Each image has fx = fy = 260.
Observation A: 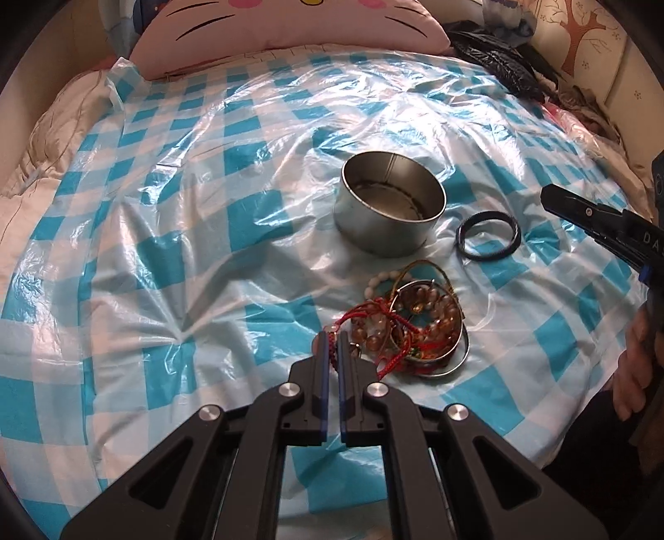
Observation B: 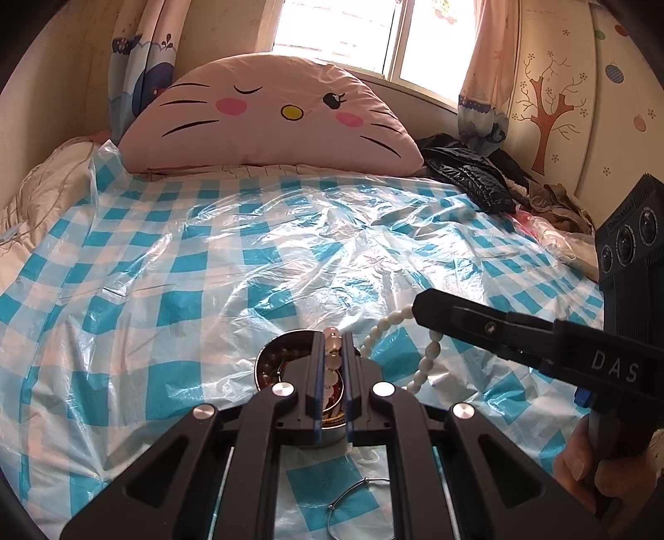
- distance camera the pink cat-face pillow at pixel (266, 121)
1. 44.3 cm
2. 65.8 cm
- 2. 65.8 cm
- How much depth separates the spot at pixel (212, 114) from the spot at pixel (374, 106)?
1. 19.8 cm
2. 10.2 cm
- 1. 19.8 cm
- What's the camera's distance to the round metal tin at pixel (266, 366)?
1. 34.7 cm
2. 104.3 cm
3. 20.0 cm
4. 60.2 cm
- 3. 20.0 cm
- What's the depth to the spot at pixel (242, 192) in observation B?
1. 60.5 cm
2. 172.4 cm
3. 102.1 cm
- 1. 60.5 cm
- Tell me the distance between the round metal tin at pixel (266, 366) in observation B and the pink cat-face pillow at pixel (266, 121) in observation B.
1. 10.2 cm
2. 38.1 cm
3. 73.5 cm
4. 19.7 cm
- 3. 73.5 cm
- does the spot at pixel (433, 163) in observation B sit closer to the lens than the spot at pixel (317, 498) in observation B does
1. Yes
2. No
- 2. No
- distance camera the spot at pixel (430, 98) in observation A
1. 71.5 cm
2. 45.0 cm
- 2. 45.0 cm
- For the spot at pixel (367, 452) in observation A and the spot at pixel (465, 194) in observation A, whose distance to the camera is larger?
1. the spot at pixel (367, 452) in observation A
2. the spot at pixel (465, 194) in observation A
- 2. the spot at pixel (465, 194) in observation A
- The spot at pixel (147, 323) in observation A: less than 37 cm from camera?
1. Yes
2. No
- 1. Yes
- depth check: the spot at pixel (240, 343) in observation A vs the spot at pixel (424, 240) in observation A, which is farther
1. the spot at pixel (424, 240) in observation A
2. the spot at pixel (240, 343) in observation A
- 1. the spot at pixel (424, 240) in observation A
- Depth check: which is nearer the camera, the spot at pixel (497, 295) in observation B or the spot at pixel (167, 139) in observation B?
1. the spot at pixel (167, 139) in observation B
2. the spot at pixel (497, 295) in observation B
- 2. the spot at pixel (497, 295) in observation B
